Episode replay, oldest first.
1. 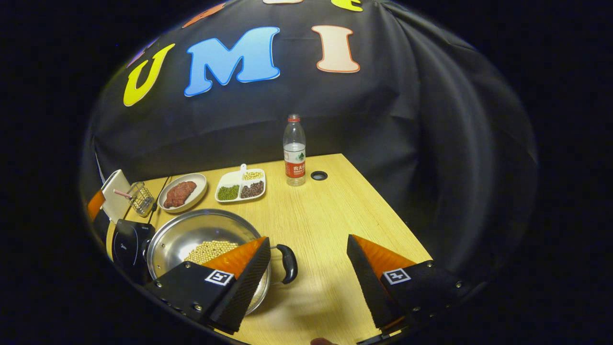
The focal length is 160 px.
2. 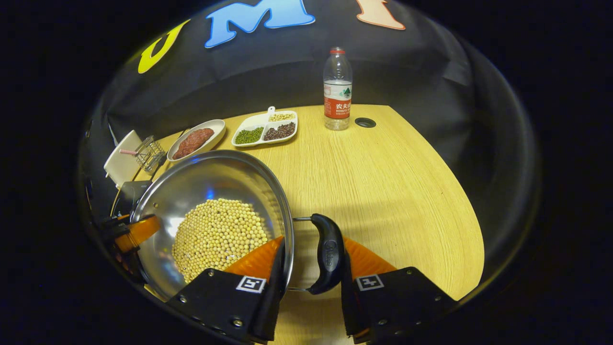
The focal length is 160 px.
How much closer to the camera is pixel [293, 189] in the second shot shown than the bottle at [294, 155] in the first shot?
170 mm
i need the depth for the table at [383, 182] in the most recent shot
About 216 mm
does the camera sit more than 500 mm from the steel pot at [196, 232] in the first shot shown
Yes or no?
No
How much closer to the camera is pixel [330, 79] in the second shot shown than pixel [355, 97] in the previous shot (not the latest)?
243 mm
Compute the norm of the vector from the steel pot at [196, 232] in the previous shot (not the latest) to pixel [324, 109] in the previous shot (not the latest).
About 570 mm
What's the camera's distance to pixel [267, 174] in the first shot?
About 512 mm
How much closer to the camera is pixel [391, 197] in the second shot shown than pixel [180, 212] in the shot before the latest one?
137 mm
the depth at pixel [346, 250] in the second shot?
About 108 mm
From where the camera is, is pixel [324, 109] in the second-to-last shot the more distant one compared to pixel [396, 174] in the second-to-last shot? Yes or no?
No
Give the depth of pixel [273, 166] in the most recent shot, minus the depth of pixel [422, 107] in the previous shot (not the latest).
-162 mm
